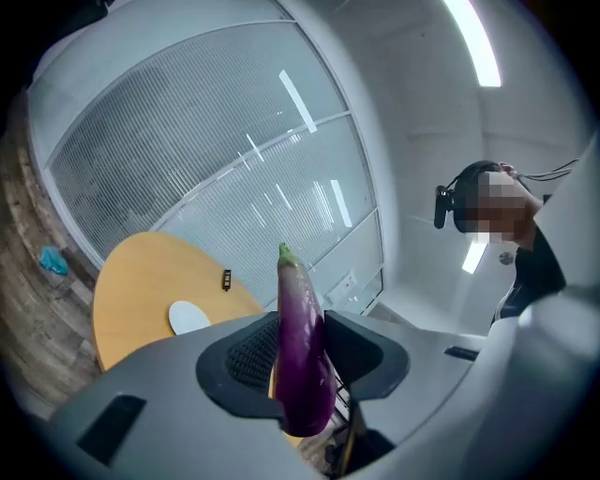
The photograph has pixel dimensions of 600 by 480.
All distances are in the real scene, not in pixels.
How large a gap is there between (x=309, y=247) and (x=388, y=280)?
217.4 cm

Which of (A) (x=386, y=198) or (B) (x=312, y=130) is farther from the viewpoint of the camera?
(A) (x=386, y=198)

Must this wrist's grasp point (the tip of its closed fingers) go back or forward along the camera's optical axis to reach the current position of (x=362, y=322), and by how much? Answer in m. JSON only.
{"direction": "back", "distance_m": 0.026}

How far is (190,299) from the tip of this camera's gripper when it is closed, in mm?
498

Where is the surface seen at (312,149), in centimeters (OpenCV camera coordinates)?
(10.4, -73.1, 100.3)

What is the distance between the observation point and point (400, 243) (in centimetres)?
226.7

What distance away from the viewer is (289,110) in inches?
32.00

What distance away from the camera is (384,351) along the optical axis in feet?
0.178

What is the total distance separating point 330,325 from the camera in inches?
3.88

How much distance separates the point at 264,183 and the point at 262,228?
0.320m

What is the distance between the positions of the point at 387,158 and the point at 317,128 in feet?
3.554

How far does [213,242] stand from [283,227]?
0.521 metres

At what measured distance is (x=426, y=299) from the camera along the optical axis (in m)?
2.100

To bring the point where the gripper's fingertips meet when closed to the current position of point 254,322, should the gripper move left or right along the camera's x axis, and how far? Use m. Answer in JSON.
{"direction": "left", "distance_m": 0.040}

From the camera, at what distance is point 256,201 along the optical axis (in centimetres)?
92.9

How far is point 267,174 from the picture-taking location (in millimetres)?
908

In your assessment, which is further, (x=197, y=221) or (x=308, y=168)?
(x=308, y=168)

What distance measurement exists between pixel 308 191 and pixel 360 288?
5.620 feet

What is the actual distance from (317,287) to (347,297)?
0.723m

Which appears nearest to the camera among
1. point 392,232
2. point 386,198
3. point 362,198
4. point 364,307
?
point 362,198

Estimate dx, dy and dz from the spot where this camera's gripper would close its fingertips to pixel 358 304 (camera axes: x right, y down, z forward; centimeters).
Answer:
(102.7, 104.5, 215.3)

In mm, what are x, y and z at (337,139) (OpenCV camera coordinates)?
(342, -916, 1079)

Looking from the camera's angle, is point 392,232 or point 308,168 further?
point 392,232

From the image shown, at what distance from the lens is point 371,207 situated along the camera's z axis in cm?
158.7

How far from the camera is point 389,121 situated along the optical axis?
1.288m

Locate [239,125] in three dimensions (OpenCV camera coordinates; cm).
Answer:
(-38.0, -74.1, 70.9)

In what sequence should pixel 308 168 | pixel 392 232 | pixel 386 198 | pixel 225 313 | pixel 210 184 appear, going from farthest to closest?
1. pixel 392 232
2. pixel 386 198
3. pixel 308 168
4. pixel 210 184
5. pixel 225 313
